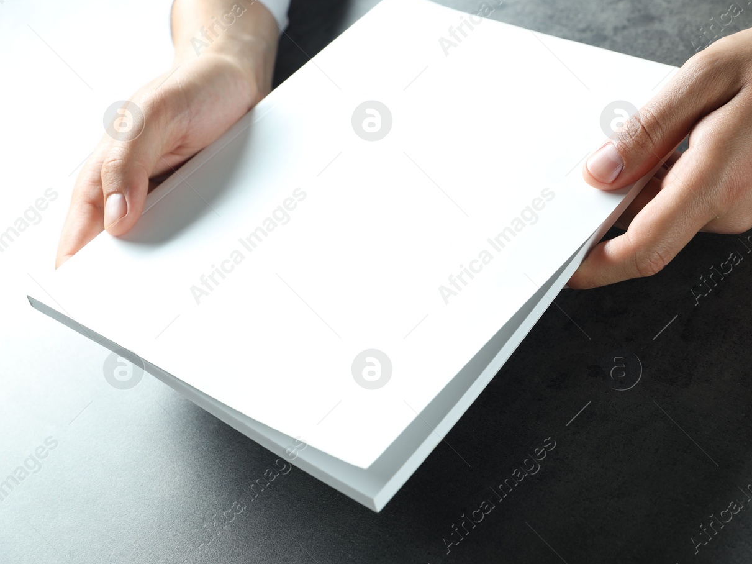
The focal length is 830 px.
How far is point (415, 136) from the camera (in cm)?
41.0
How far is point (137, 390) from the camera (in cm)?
38.6
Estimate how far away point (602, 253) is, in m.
0.37
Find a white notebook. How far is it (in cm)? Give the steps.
Pixel: (367, 238)
Endpoints: (158, 377), (640, 59)
Size in pixels = sqrt((640 - 158)^2 + (377 - 59)^2) = 577 px
True size ≈ 26.0 cm
Distance = focal length * true size / size in pixels = 830 * 26.0 / 577 = 37.4 cm
